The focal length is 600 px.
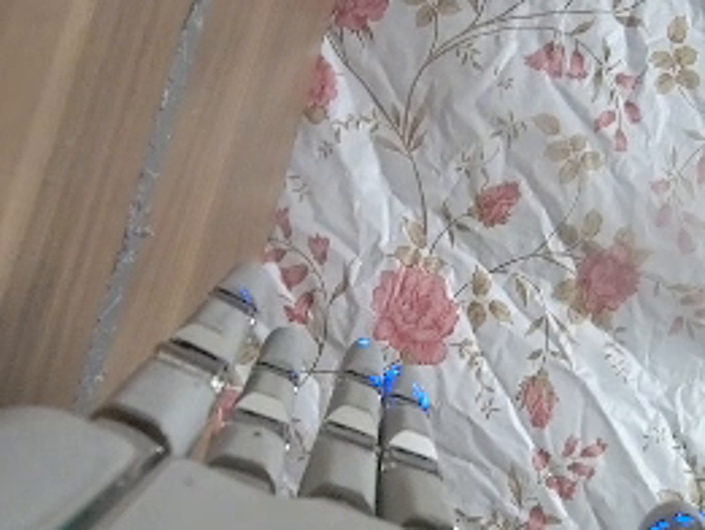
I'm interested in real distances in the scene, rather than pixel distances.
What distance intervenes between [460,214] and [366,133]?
0.108 m

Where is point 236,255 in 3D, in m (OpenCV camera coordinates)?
(-0.081, -0.004, 0.448)

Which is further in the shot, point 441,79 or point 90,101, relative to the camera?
point 441,79

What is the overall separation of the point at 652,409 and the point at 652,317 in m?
0.077

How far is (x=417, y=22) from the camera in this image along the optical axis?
570mm

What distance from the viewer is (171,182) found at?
0.304 metres

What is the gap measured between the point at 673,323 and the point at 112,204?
0.477m

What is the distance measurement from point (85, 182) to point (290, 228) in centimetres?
32.2

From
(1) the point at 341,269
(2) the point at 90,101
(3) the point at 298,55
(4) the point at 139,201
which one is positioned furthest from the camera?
(1) the point at 341,269

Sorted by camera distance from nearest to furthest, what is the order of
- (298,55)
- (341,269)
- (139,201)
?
(139,201), (298,55), (341,269)

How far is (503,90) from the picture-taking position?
551mm

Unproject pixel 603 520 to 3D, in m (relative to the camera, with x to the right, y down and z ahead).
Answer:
(0.221, 0.207, 0.491)

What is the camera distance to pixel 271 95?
1.461 ft

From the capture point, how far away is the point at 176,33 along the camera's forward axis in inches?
10.86

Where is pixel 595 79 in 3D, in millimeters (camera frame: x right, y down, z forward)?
(219, -149, 550)

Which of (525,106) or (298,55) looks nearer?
(298,55)

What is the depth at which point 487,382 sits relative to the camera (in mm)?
518

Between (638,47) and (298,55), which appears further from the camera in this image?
(638,47)

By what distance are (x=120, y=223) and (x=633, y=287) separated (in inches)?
17.33

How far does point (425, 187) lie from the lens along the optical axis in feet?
1.823

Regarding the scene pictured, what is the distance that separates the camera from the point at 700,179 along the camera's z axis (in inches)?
21.18

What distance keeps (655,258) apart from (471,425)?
8.42 inches

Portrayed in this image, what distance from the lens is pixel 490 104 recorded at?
0.551m
